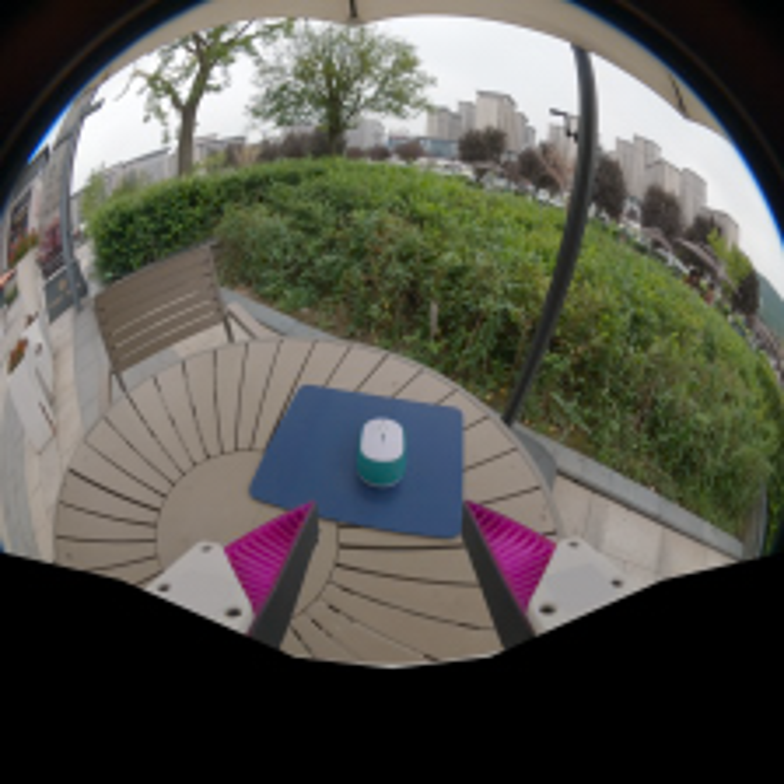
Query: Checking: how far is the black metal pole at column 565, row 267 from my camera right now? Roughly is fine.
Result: 23 in.
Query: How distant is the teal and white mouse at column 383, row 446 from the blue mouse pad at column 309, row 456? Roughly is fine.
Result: 4 in.
